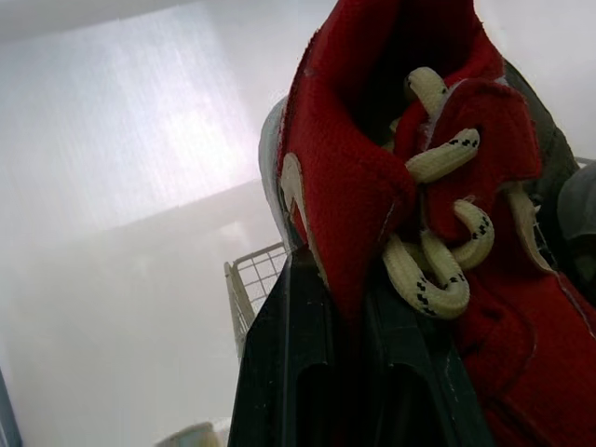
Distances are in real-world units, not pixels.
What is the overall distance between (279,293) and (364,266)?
0.017 meters

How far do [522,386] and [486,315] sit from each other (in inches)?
0.57

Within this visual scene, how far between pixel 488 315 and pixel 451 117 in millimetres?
41

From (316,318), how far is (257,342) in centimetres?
1.1

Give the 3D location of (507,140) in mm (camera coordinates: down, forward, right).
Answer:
(-17, 77, 43)

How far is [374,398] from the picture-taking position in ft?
0.206

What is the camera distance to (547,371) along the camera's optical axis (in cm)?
7.0

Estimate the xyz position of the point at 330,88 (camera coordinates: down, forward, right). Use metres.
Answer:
(-0.027, 0.076, 0.006)

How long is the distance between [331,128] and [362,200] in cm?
1.6

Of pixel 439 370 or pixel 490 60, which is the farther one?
pixel 490 60

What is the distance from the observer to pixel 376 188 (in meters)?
0.066

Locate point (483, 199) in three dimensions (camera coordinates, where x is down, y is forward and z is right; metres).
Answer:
(-0.004, 0.074, 0.037)

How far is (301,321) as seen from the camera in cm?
6.3

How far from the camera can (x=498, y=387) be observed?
0.230 ft

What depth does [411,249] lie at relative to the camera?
7.3 cm

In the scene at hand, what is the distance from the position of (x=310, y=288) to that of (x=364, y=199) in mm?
19

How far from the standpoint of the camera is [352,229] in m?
0.068

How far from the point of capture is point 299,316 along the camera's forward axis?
0.064m

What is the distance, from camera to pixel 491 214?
0.080 m
